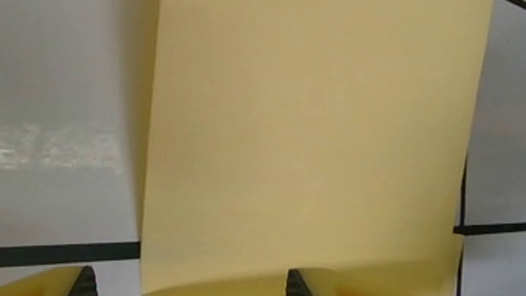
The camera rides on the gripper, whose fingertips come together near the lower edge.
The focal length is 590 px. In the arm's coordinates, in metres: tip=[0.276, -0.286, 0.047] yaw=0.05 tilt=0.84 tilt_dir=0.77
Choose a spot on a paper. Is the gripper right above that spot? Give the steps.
Paper: pixel (322, 33)
Going straight down, the gripper lands at: (72, 248)
Offset right in the image ≈ 0.056 m
Offset up in the image ≈ 0.048 m
Image right, in the arm's axes = (cos(yaw), sin(yaw)) = (cos(0.05), sin(0.05)) = (0.999, 0.050)
Image up, in the arm's axes = (-sin(yaw), cos(yaw)) = (-0.050, 0.999)
Move = offset right × image right + offset up × image up = 0.056 × (0.999, 0.050) + 0.048 × (-0.050, 0.999) = (0.054, 0.051) m
Goal = tip + move = (0.276, -0.286) + (0.054, 0.051) = (0.330, -0.235) m
Length of the move = √(0.054² + 0.051²) = 0.074 m
Lined up (within 0.02 m)? 0.074 ≥ 0.02, so no
